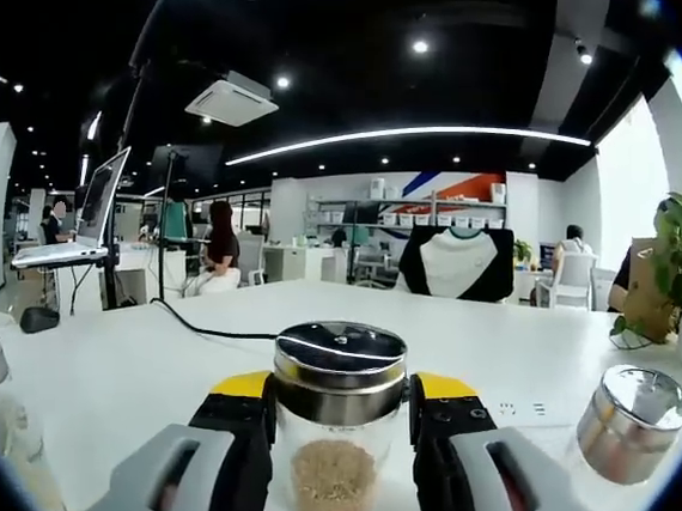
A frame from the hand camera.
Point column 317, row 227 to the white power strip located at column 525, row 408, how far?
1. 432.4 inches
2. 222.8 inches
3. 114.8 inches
2
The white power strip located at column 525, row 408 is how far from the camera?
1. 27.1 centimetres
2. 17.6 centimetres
2
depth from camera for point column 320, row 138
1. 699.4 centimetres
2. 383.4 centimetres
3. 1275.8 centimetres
2
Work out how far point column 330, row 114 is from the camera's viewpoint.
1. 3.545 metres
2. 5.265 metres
1
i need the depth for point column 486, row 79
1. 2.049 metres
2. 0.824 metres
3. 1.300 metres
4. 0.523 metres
1
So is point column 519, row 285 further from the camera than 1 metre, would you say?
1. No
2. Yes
2
